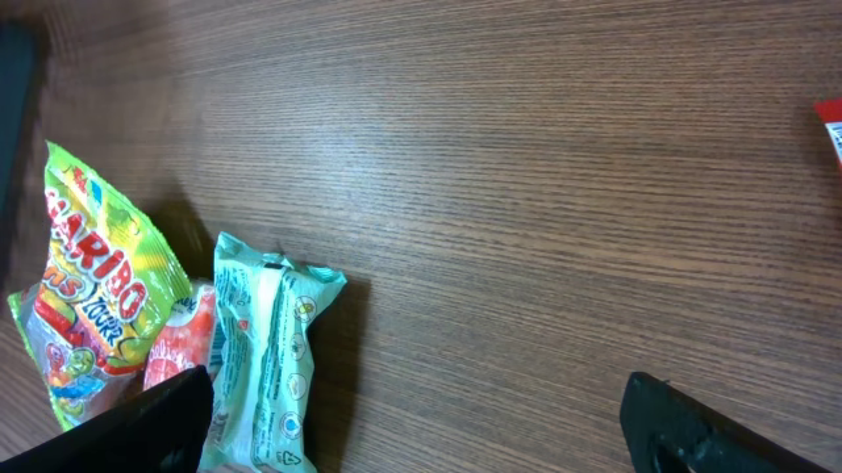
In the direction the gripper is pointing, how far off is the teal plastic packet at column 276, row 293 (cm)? Along the tool axis, the teal plastic packet at column 276, row 293 sits beyond the tool tip by 10.6 centimeters.
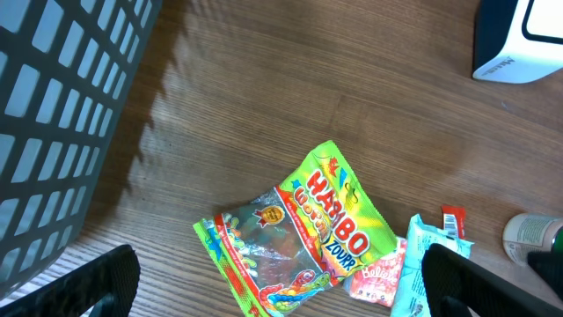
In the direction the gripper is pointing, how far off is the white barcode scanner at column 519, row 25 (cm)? Along the tool axis, the white barcode scanner at column 519, row 25 sits beyond the tool tip by 26.1 centimeters.
